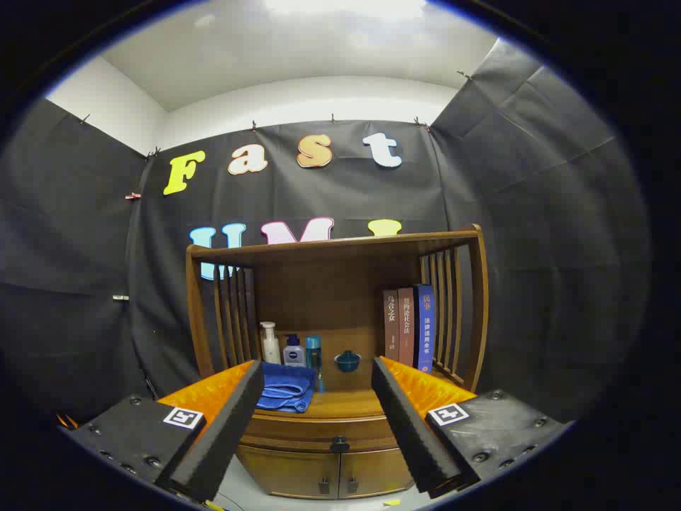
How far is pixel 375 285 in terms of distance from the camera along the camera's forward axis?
2.371 ft

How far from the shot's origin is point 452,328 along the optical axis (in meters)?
0.50

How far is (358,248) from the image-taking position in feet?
1.49

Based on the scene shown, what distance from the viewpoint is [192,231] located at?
1.09 metres

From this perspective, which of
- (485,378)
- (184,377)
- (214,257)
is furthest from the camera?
(184,377)

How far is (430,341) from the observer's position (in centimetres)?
52.4

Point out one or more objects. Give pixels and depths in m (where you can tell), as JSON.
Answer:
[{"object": "countertop", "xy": [347, 404], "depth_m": 0.399}, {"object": "small blue bowl", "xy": [347, 362], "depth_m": 0.573}, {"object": "small dark knob", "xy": [340, 446]}, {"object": "small white-and-blue bottle", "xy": [294, 351], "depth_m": 0.584}, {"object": "wooden cabinet", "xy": [333, 333], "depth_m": 0.700}, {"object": "folded blue towel", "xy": [285, 387], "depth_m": 0.395}]

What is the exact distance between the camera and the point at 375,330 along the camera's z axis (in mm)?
699

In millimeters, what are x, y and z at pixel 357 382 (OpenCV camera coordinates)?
(52, 372, 515)

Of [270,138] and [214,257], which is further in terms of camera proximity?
[270,138]

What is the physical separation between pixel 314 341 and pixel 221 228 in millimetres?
905

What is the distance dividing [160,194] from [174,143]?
2.113 ft

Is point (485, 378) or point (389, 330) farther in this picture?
point (485, 378)

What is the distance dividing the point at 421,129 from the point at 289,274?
1.52 metres

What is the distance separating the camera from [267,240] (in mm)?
1143

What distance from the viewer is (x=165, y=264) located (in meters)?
1.01

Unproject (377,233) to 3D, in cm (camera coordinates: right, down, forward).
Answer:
(19.6, -13.0, 120.3)

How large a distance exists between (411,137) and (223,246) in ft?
4.77
